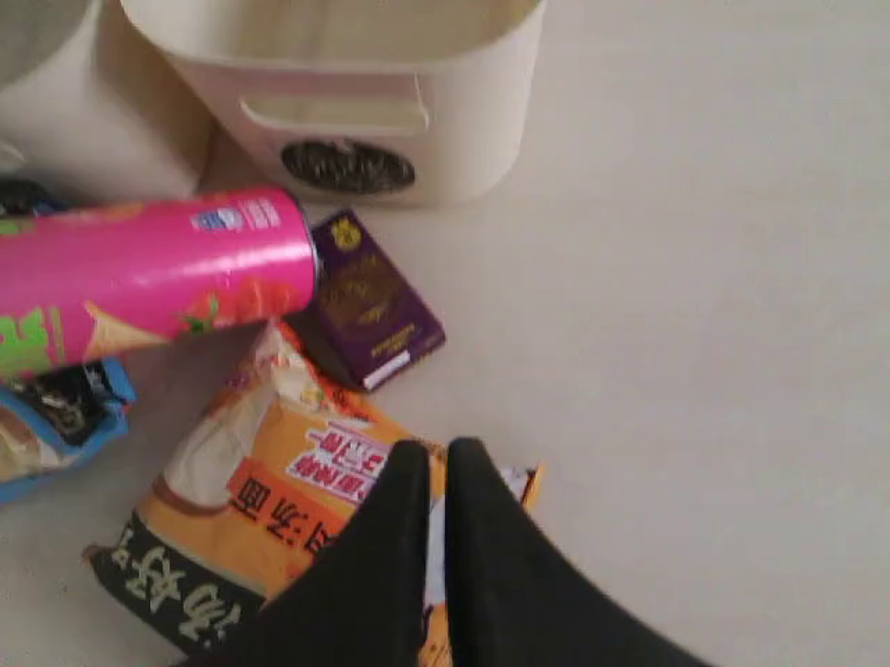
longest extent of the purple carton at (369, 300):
9 centimeters
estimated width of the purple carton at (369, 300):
5 centimeters
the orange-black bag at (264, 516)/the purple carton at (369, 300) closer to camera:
the orange-black bag
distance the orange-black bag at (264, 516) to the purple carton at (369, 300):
11 centimeters
